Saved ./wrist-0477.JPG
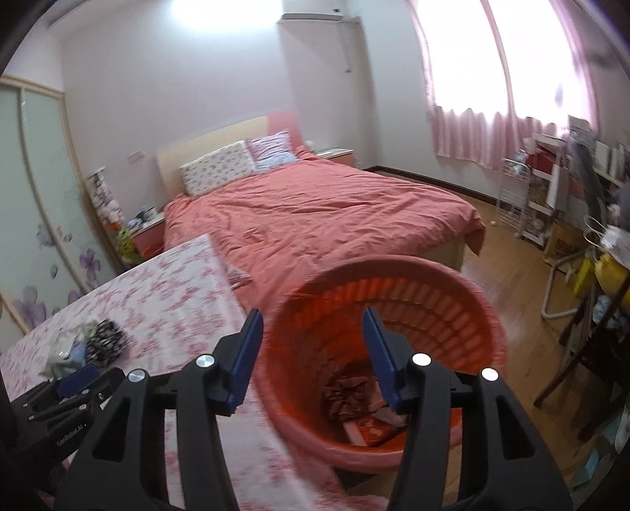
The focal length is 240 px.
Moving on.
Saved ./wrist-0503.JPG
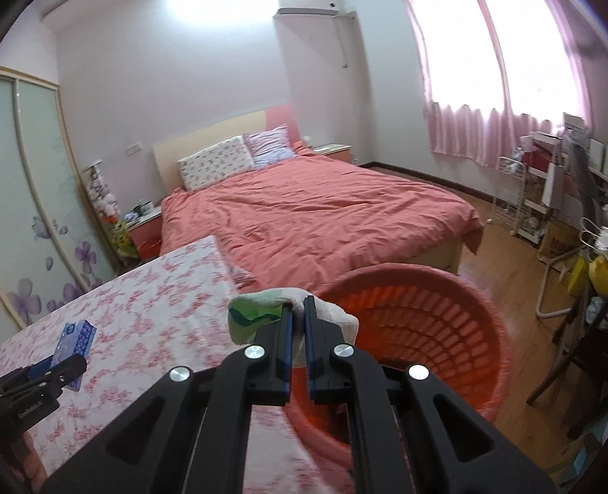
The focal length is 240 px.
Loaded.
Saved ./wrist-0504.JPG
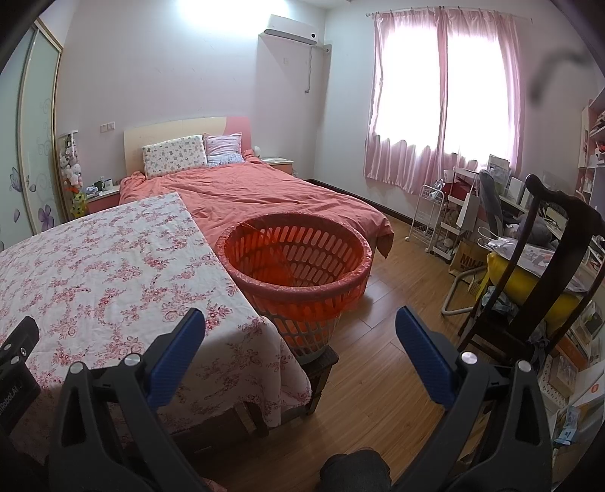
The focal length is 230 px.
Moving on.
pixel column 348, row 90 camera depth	252 centimetres.
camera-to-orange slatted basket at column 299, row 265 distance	58 centimetres.
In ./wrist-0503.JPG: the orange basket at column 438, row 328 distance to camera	33 centimetres.
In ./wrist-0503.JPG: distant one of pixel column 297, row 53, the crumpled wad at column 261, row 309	Pixel column 297, row 53.
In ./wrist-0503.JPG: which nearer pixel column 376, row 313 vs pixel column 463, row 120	Pixel column 376, row 313.
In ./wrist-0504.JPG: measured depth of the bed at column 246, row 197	141 centimetres.
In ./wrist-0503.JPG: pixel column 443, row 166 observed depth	217 centimetres.
